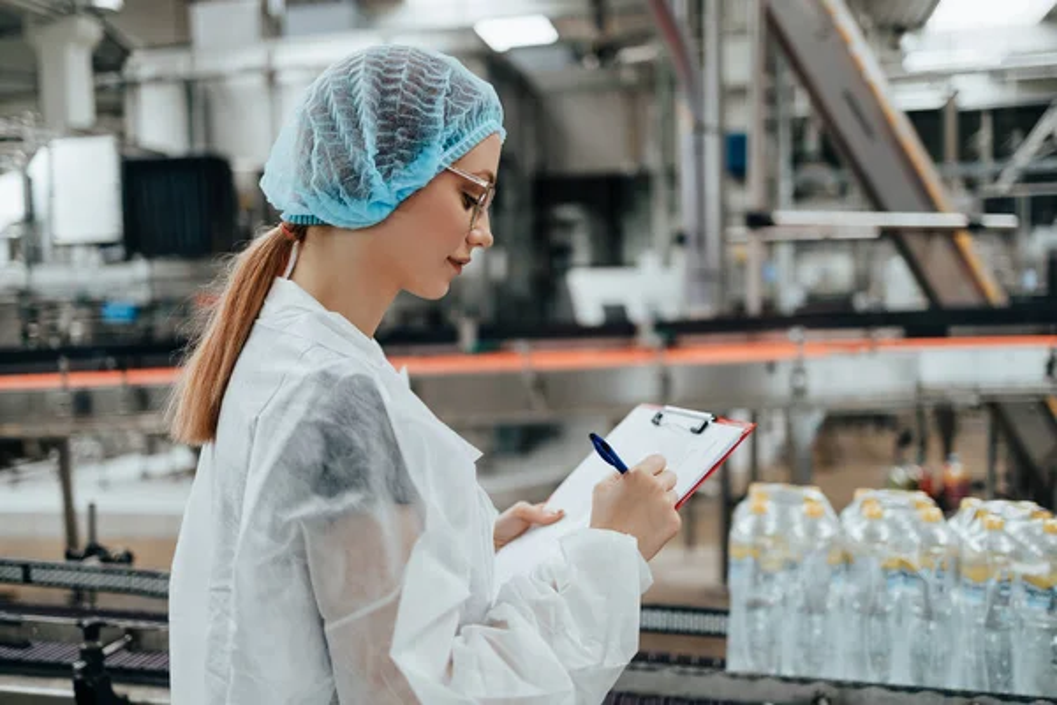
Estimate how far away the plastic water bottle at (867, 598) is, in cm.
145.1
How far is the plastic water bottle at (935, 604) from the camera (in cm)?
140.8
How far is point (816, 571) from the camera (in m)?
1.50
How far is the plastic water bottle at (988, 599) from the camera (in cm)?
135.2
